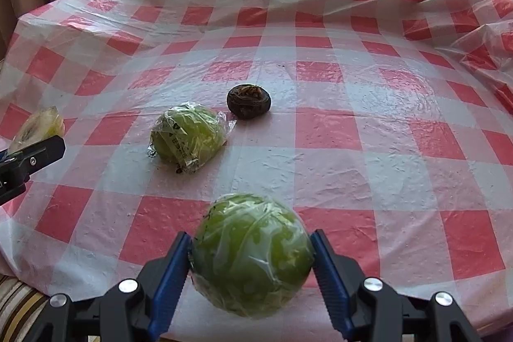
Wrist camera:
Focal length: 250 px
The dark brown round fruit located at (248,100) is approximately 41 millimeters in width.
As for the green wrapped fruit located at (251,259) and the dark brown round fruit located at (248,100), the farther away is the dark brown round fruit.
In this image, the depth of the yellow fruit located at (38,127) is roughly 146 millimeters.
